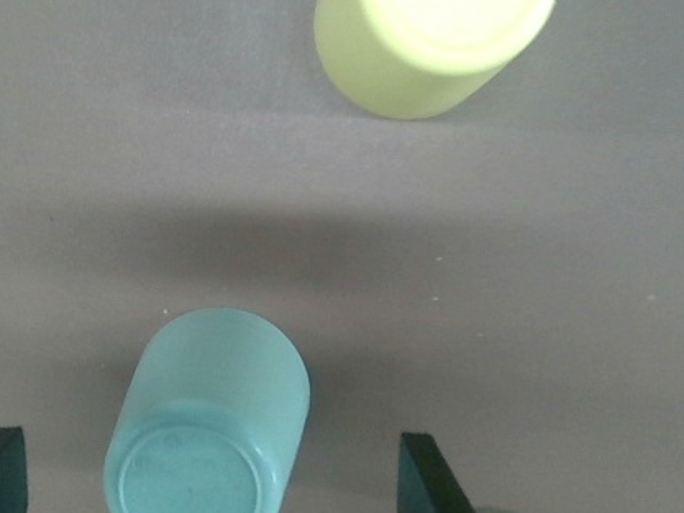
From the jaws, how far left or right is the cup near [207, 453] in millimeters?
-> left 5 millimeters
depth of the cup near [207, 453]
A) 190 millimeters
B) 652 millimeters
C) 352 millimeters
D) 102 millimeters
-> A)
